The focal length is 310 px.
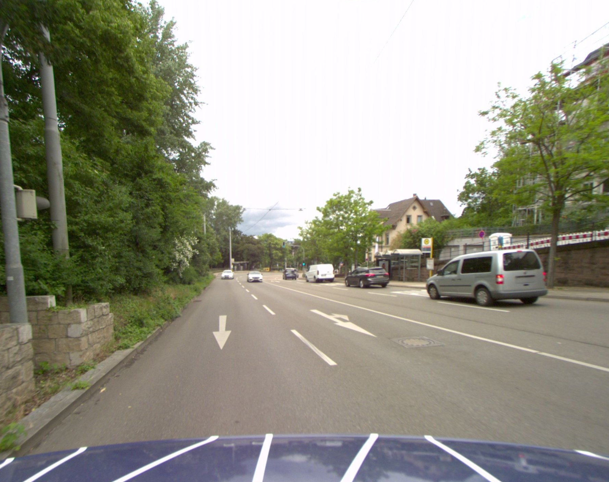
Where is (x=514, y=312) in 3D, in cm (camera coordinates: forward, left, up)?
(1032, -644, -228)

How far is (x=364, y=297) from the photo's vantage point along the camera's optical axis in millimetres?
16630

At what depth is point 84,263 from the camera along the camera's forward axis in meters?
6.43

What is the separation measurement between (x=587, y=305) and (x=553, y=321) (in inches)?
138

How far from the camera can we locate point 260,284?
3389 centimetres

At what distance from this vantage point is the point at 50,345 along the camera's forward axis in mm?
4414

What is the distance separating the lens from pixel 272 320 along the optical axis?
33.5ft

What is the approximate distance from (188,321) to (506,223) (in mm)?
37805

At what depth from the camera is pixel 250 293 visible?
71.1ft

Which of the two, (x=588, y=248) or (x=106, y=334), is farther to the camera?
(x=588, y=248)

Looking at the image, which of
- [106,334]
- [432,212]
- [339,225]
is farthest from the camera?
[432,212]

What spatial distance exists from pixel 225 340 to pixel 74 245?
13.7 feet

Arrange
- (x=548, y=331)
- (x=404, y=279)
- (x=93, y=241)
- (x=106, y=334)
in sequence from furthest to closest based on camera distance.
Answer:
(x=404, y=279)
(x=548, y=331)
(x=93, y=241)
(x=106, y=334)

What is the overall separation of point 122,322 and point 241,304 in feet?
26.2

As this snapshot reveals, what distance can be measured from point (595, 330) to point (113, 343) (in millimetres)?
10536

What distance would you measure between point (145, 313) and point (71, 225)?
3523mm

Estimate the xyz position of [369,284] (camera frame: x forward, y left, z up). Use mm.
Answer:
(20975, -4157, -2962)

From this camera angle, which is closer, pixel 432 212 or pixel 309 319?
pixel 309 319

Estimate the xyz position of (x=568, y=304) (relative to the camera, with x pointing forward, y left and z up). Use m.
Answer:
(11.34, -8.76, -2.22)

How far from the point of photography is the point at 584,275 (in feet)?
50.6

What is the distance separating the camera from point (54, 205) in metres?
5.79

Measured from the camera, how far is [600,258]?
1501cm

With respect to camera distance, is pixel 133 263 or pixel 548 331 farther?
pixel 133 263
